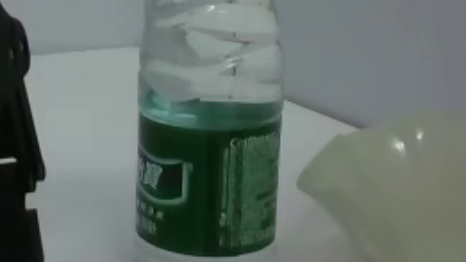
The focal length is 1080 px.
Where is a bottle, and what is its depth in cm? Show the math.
Position in the image: (211, 49)
Opposite edges: (139, 95), (280, 99)
Size in pixels = √((280 − 139)² + (99 − 95)²) = 141 px
Physical size ≈ 5.6 cm
Distance = focal length × physical size ÷ size in pixels = 1080 × 5.6 ÷ 141 = 42.9 cm
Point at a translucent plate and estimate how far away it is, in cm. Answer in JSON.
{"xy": [429, 193], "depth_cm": 51.1}
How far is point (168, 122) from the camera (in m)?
0.43
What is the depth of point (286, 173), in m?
0.63
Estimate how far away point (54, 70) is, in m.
0.86
